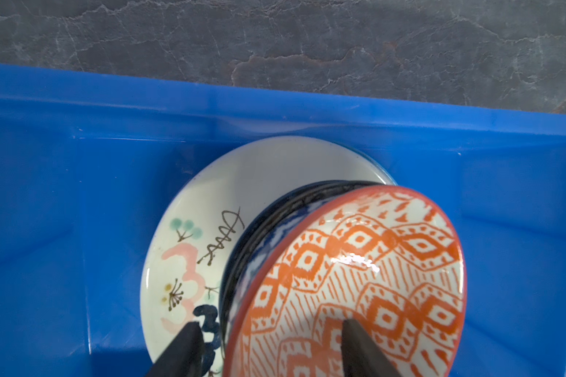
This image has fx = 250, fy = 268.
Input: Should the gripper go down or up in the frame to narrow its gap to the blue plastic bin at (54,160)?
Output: up
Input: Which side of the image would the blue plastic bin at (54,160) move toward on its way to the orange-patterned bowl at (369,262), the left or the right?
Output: right
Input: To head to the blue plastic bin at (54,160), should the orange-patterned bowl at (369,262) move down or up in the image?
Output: up
